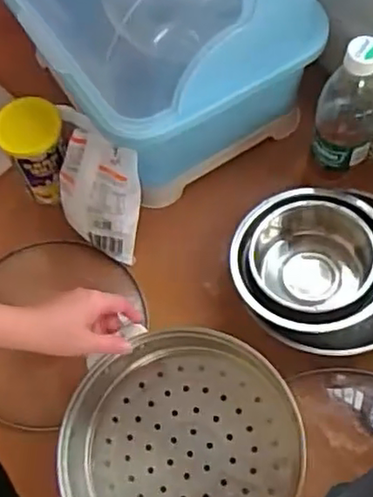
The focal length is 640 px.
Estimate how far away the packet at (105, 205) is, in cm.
71.8
